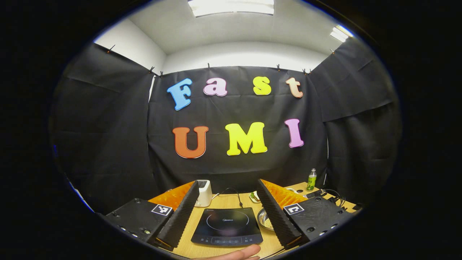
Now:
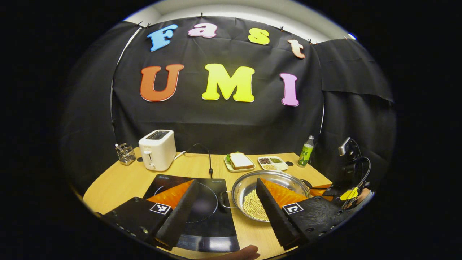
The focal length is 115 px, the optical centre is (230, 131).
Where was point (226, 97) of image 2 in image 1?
[245, 152]
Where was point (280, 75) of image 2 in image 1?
[285, 122]
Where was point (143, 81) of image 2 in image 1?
[176, 140]
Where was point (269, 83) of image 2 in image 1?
[277, 133]
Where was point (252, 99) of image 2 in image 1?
[265, 150]
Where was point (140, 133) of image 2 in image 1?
[179, 181]
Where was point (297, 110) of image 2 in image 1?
[304, 147]
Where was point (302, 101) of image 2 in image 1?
[306, 140]
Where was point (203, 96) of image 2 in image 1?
[228, 153]
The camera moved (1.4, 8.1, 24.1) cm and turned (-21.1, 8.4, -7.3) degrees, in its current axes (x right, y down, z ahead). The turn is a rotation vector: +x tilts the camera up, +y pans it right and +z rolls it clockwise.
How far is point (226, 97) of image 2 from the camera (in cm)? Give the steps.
In image 1: (245, 152)
Lens distortion: too large to triangulate
Depth: about 71.2 cm
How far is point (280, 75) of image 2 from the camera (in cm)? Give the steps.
In image 1: (285, 122)
Lens distortion: too large to triangulate
Depth: about 69.2 cm
